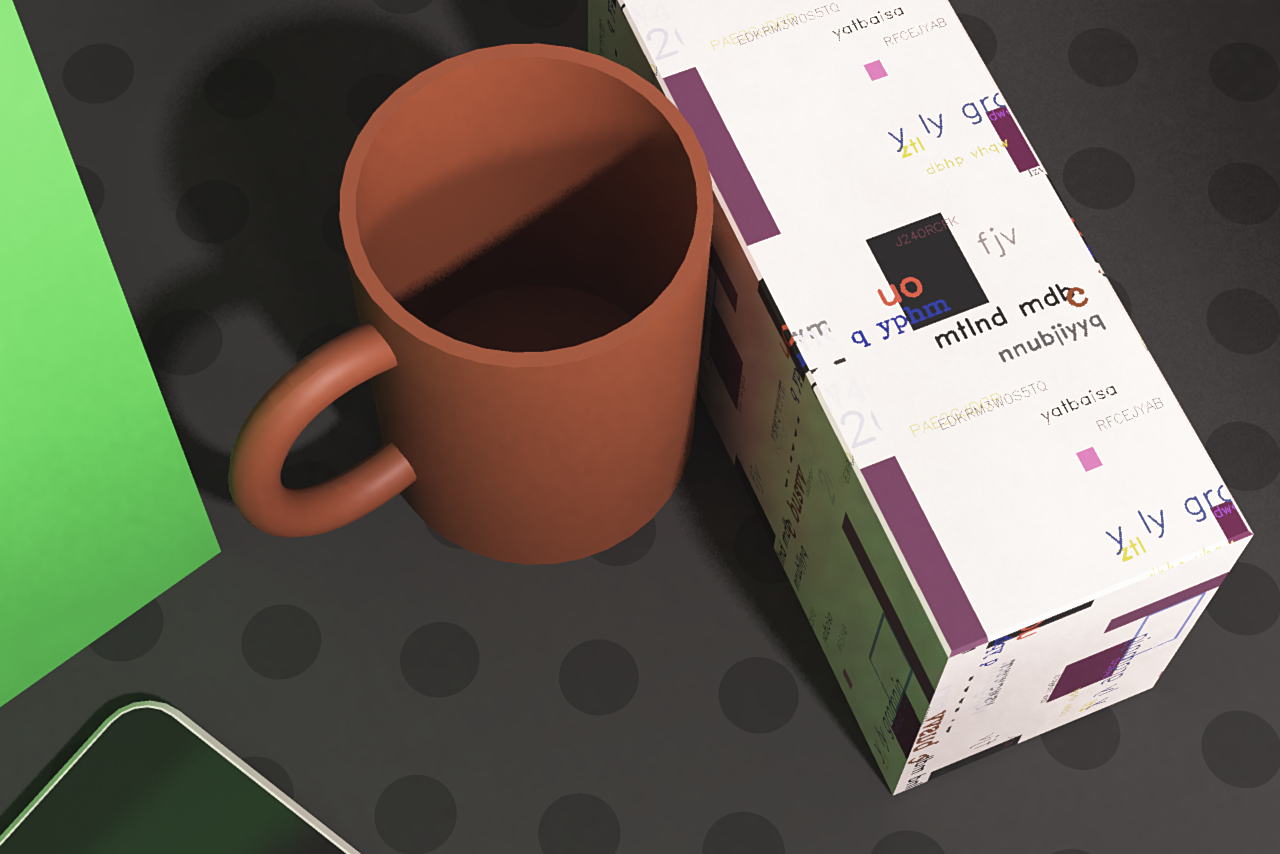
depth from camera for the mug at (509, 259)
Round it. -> approximately 52 centimetres
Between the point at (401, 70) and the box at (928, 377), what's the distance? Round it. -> approximately 19 centimetres
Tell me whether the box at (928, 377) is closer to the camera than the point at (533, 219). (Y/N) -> Y
